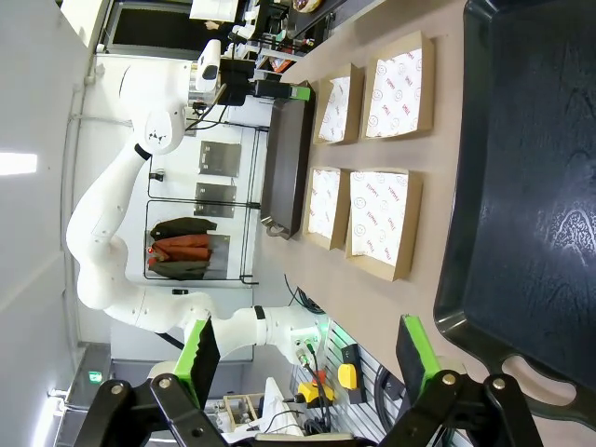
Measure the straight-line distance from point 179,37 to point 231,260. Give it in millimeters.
3010 mm.
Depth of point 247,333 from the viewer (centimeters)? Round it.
91 cm.
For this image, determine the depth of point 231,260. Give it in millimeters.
4316 mm.
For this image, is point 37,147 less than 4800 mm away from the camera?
Yep.
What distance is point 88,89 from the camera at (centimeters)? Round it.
335 cm.
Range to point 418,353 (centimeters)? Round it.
10 cm.
